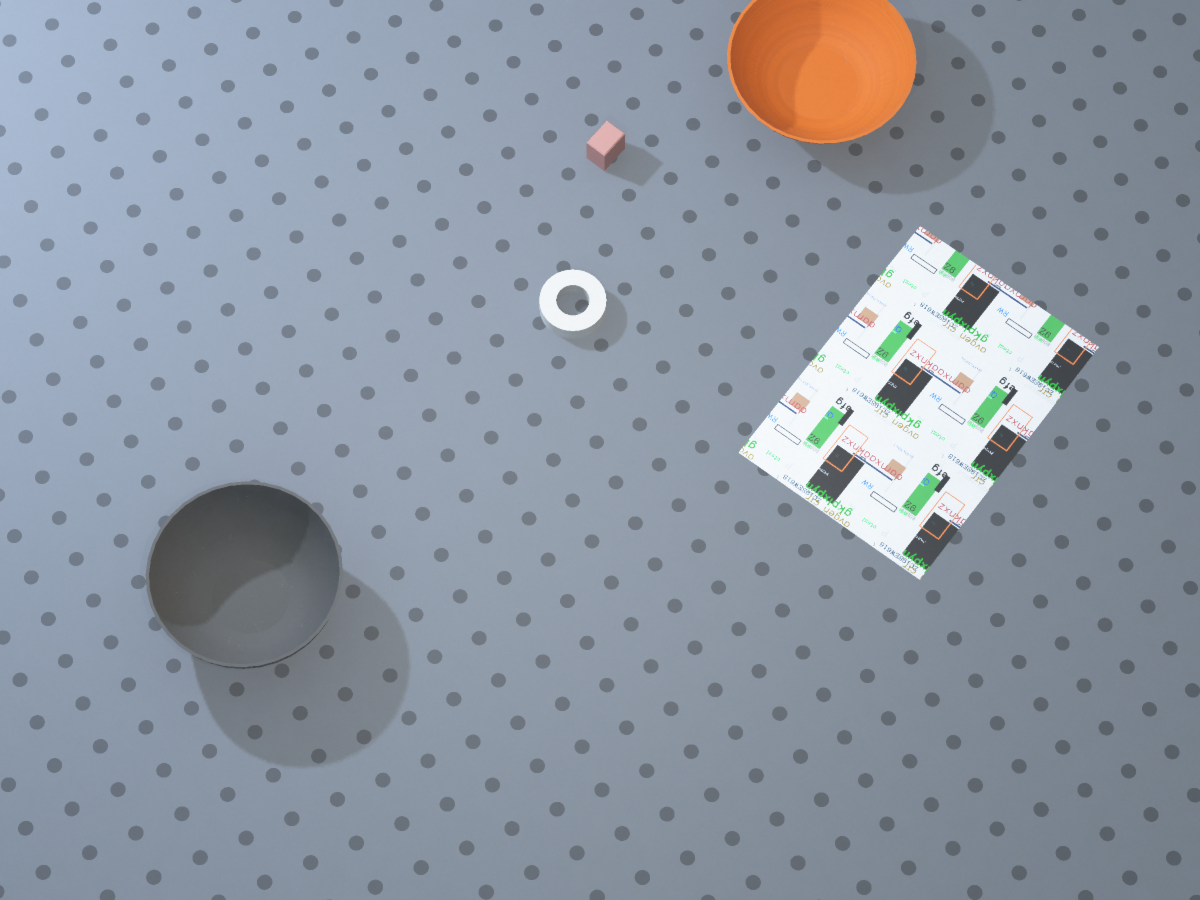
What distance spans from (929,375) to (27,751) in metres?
0.917

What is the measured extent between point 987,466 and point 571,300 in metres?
0.429

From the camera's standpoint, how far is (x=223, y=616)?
3190mm

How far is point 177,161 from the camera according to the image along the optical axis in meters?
3.364

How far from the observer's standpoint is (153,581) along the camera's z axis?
314.6 cm

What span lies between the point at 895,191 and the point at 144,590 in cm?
82.3

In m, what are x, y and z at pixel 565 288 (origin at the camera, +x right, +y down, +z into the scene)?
(-0.033, -0.155, 3.302)

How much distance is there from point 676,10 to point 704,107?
0.111 m

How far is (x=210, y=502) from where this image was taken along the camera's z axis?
3.179 meters

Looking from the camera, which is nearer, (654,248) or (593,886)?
(593,886)

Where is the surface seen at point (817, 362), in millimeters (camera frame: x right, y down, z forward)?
(208, -84, 3292)

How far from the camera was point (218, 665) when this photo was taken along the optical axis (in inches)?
122.75

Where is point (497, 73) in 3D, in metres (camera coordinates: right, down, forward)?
(-0.101, -0.372, 3.402)

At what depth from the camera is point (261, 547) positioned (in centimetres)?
321.1

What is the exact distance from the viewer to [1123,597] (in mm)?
3208

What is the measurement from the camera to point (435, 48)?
3412 millimetres

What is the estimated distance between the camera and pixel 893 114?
10.913 ft

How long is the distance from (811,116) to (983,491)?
421 mm

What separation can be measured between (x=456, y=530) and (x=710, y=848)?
385 mm
